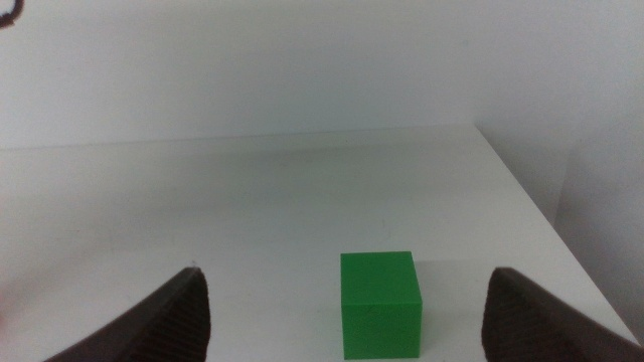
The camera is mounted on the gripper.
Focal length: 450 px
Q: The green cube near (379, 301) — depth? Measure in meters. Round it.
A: about 0.29 m
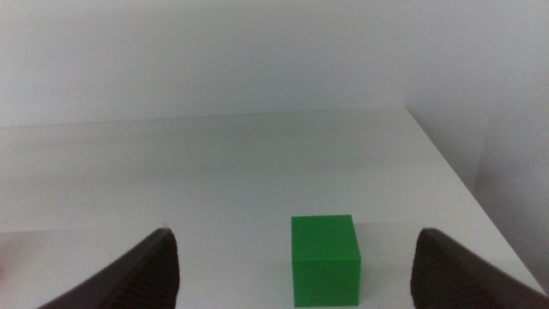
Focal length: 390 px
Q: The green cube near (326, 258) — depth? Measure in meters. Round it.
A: about 0.29 m
